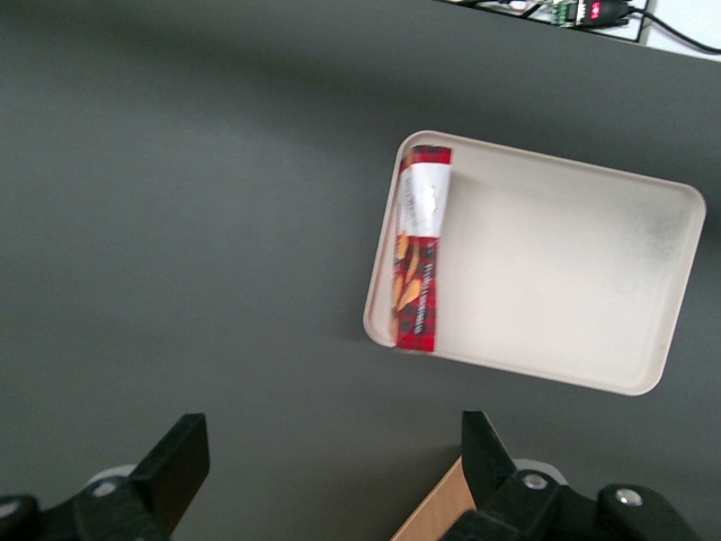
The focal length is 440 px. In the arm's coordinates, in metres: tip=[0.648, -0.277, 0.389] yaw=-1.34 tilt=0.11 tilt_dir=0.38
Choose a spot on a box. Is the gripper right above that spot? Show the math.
Box: at (420, 264)
Spot straight below the gripper: (357, 300)
Offset right in the picture ≈ 0.066 m
Offset up in the picture ≈ 0.047 m
Picture right, in the arm's axes = (cos(yaw), sin(yaw)) = (cos(-1.34), sin(-1.34)) = (0.229, -0.973)
Picture up, in the arm's axes = (-sin(yaw), cos(yaw)) = (0.973, 0.229)
Move = offset right × picture right + offset up × picture up = 0.066 × (0.229, -0.973) + 0.047 × (0.973, 0.229) = (0.061, -0.053) m
Target = tip + move = (0.648, -0.277) + (0.061, -0.053) = (0.709, -0.330) m
Distance to move = √(0.061² + (-0.053)²) = 0.081 m
Lined up (within 0.02 m)? 0.081 ≥ 0.02, so no
